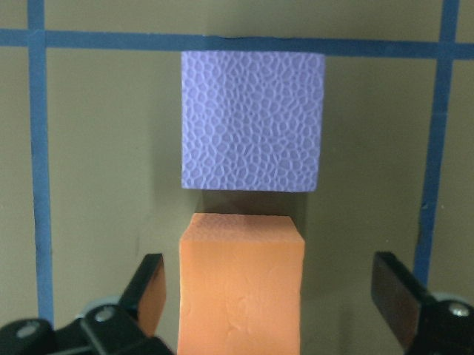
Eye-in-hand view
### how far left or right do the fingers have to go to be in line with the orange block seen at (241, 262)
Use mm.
Maybe 12 millimeters left.

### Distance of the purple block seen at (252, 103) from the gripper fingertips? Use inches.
Distance is 2.8 inches.

